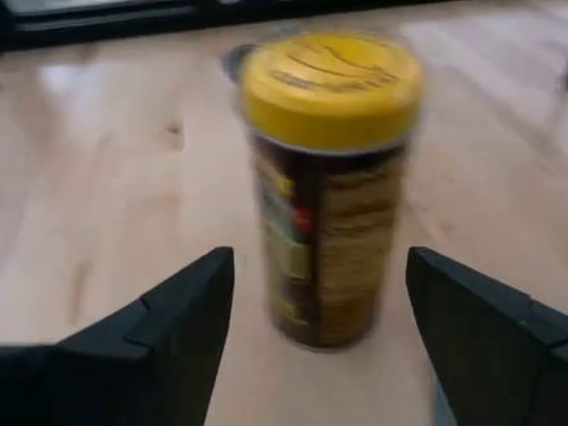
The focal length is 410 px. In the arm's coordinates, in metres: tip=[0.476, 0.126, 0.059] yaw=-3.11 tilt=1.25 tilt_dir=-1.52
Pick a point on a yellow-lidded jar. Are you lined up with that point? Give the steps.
Yellow-lidded jar: pixel (332, 84)
Going straight down, the gripper lands at: (328, 391)
Gap right in the image ≈ 0.004 m
Gap up in the image ≈ 0.023 m
Image right, in the arm's axes = (cos(yaw), sin(yaw)) = (cos(-3.11), sin(-3.11)) = (-1.000, -0.032)
Image up, in the arm's axes = (-sin(yaw), cos(yaw)) = (0.032, -1.000)
Move = gap right × image right + gap up × image up = 0.004 × (-1.000, -0.032) + 0.023 × (0.032, -1.000) = (-0.003, -0.023) m
New position = tip + move = (0.476, 0.126) + (-0.003, -0.023) = (0.473, 0.103) m
Length of the move = √((-0.003)² + (-0.023)²) = 0.023 m
Lined up (within 0.02 m)? 0.023 ≥ 0.02, so no
